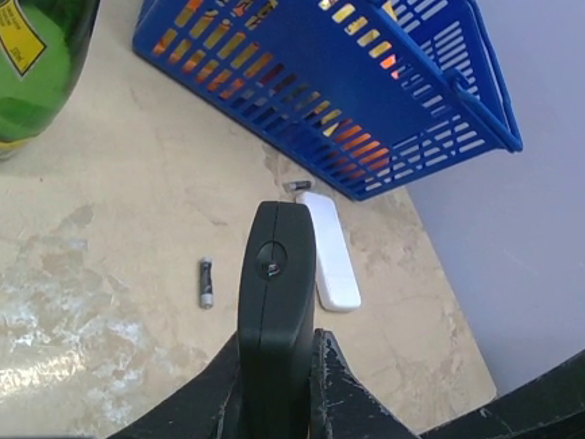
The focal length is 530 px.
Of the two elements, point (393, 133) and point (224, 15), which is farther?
point (393, 133)

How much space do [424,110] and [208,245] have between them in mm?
251

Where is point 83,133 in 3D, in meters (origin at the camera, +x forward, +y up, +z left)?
(0.419, 0.067, 0.162)

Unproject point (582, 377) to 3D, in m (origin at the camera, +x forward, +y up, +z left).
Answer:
(0.177, -0.055, -0.102)

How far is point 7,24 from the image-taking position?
10.68 inches

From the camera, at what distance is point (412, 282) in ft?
2.274

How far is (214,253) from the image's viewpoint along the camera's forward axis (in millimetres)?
461

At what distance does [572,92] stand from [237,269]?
1.711ft

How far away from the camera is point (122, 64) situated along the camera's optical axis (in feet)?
1.585

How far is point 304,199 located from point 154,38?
0.696 ft

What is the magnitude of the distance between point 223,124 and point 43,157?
0.204 meters

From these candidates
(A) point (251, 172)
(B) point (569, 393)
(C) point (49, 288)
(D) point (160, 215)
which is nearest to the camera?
(B) point (569, 393)

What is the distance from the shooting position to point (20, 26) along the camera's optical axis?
27.1 cm

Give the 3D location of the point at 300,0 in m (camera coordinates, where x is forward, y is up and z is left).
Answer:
(0.436, 0.176, -0.007)

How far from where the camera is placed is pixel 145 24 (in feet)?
1.563

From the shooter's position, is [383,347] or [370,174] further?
[370,174]

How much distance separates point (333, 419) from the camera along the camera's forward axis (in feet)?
0.269

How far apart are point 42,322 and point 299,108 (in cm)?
31.9

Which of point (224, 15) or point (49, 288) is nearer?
point (49, 288)

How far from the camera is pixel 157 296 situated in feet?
1.310

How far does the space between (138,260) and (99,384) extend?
9.9cm

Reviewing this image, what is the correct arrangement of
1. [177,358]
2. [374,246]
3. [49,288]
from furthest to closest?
[374,246], [177,358], [49,288]

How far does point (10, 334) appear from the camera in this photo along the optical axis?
314mm
